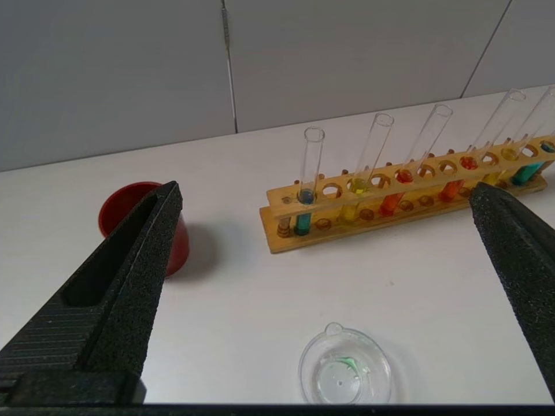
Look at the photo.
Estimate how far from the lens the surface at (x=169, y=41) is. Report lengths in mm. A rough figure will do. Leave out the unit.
439
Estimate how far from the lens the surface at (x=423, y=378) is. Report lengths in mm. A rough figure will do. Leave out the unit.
383
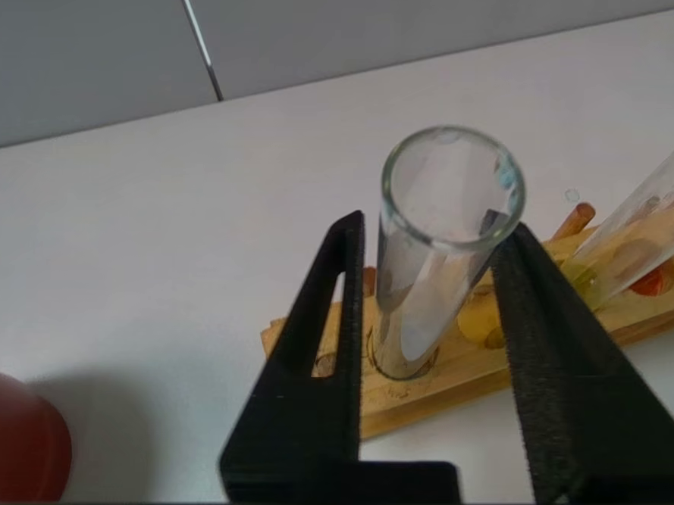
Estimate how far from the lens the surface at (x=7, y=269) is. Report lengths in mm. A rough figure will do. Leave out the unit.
273
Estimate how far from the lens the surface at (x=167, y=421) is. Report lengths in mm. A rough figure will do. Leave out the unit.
234
